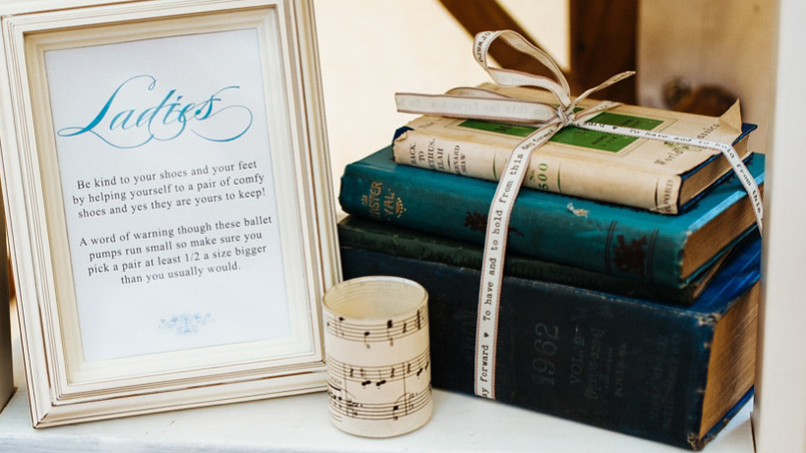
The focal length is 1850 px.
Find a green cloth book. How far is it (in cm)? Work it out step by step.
Position in the image: (556, 220)
Endpoints: (341, 193), (749, 229)
Apparent size = √((749 − 341)² + (229 − 193)²) = 410 px
Physical size ≈ 20.9 cm
Distance from the camera = focal length × physical size ÷ apparent size = 1850 × 20.9 ÷ 410 = 94.3 cm
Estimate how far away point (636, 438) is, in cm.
95.2
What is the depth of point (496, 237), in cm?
96.0
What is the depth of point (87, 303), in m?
0.996
